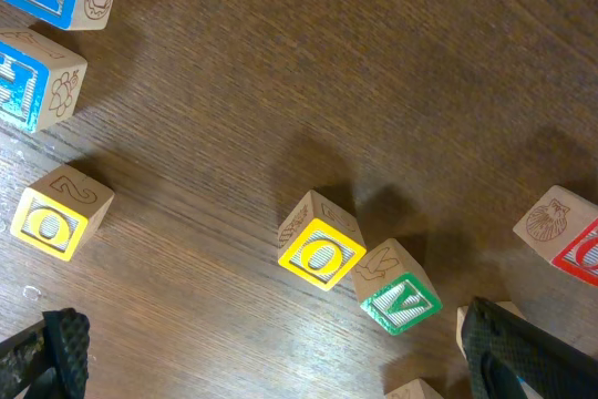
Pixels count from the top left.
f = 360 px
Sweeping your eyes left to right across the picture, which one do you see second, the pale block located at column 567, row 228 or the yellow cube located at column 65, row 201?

The pale block.

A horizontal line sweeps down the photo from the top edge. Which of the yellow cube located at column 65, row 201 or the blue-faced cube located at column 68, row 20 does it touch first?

The blue-faced cube.

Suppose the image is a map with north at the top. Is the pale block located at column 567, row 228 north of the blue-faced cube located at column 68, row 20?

No.

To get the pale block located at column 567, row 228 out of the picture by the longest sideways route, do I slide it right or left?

Left.

